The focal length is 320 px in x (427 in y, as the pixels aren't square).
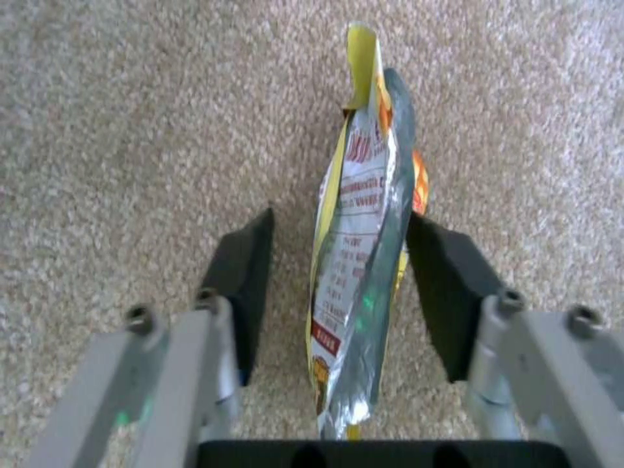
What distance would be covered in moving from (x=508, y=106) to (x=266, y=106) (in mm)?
125

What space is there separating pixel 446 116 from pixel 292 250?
91mm

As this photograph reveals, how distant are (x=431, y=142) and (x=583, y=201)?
3.60 inches

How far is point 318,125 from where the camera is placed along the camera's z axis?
0.14 metres

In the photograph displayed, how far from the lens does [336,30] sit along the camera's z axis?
145 mm

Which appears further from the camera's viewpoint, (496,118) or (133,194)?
(496,118)

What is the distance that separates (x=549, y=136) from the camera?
166mm

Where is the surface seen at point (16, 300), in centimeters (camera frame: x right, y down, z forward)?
(-10.9, 1.8, 11.7)

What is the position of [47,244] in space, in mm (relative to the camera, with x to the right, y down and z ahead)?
(-100, 3, 120)

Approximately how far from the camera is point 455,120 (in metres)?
0.15

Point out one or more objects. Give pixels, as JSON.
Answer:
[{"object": "foil snack packet", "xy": [361, 259]}]

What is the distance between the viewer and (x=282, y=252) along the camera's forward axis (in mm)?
136

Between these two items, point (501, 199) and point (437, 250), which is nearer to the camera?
point (437, 250)

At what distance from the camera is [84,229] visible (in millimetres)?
122

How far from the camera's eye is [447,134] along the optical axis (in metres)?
0.15

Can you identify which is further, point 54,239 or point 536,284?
point 536,284

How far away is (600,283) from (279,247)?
0.558 feet

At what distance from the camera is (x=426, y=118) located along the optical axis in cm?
15.2
